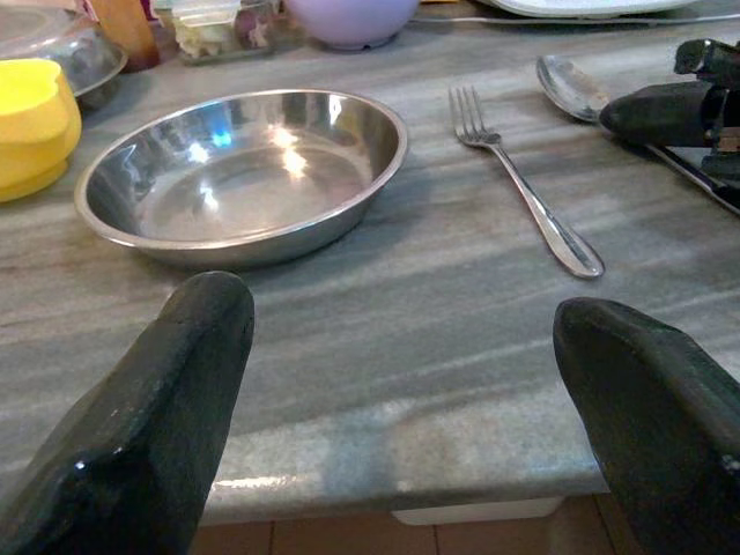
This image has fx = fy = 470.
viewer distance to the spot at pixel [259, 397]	16.6 centimetres
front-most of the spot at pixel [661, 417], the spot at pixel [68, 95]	the spot at pixel [661, 417]
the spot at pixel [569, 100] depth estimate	31.0 centimetres
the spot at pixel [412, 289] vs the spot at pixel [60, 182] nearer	the spot at pixel [412, 289]
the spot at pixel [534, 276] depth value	20.1 centimetres
